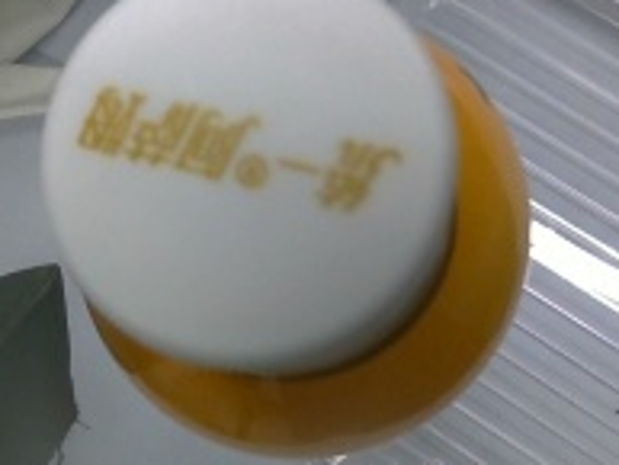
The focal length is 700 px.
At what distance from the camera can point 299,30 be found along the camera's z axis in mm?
69

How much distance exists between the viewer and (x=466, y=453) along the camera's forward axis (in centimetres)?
21.2

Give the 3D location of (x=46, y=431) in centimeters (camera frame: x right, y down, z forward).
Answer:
(-3.3, 2.5, 8.5)

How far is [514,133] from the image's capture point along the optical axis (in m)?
0.222

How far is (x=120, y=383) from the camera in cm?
22.0

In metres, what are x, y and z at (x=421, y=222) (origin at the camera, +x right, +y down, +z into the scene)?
(0.011, -0.001, 0.067)

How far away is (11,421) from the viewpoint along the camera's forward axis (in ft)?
0.250

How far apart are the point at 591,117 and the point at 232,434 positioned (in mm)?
173

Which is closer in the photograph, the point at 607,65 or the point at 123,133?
the point at 123,133

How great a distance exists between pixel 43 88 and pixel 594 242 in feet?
0.593

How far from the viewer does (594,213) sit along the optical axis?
218 millimetres

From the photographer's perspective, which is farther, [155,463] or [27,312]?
[155,463]

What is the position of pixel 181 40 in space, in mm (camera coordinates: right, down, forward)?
(-13, -19, 70)

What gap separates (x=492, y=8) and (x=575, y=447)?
0.139m

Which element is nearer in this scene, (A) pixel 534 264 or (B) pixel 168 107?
(B) pixel 168 107

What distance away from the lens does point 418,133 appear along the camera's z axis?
67mm

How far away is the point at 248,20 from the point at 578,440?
18.6cm

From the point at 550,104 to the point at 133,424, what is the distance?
16.6cm

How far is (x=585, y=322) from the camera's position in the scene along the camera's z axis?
0.214 meters

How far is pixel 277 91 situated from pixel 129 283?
0.024m

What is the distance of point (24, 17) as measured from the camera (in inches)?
8.86
